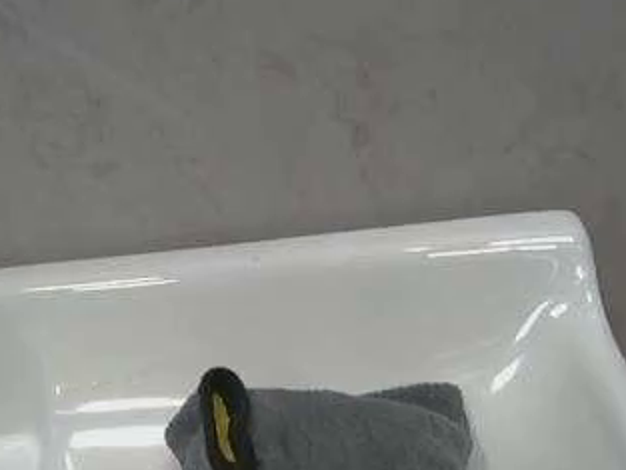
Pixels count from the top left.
At what distance from the camera does pixel 181,69 appear?
Approx. 11.8 inches.
What depth would a depth sensor at the camera report for pixel 421,107?
Approx. 12.1 inches.
Compute the depth of pixel 567,31 in camera coordinates.
Approx. 11.7 inches.
Camera distance of pixel 25,195?
Approx. 12.5 inches.
how far away is pixel 483,207 from the camera in this shot
Approx. 12.7 inches.
distance camera pixel 473,351
Approx. 11.6 inches.
